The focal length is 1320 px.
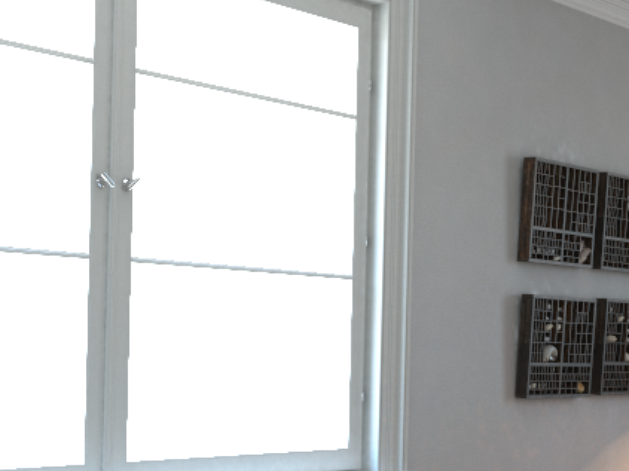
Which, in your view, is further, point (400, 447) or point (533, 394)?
point (533, 394)

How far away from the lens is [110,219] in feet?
12.6

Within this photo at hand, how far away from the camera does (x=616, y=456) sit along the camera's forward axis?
18.9 feet

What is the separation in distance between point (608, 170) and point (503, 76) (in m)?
0.84

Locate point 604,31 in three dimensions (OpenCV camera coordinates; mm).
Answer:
(1253, -875, 5774)

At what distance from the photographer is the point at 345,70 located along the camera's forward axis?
4.83 metres

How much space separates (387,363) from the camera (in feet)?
15.2

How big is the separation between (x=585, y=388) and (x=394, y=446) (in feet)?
4.01

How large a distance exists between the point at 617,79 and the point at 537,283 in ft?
3.58

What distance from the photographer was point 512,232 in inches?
206

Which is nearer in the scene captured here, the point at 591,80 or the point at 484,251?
the point at 484,251

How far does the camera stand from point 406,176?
4.72m

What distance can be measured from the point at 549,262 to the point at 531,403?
0.58 metres

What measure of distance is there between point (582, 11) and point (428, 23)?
1.03 meters

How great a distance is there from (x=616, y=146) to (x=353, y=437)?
205 centimetres

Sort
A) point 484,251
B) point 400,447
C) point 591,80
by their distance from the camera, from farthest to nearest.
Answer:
point 591,80 → point 484,251 → point 400,447

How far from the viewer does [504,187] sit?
521 centimetres

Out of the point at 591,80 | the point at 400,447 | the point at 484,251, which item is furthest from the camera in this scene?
the point at 591,80

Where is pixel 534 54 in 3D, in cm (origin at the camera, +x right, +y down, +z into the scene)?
(89, -73, 538)

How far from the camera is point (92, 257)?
3.80 m

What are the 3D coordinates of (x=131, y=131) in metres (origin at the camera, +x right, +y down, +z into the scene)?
(-0.54, -0.30, 3.92)

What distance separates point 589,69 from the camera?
5.68 meters
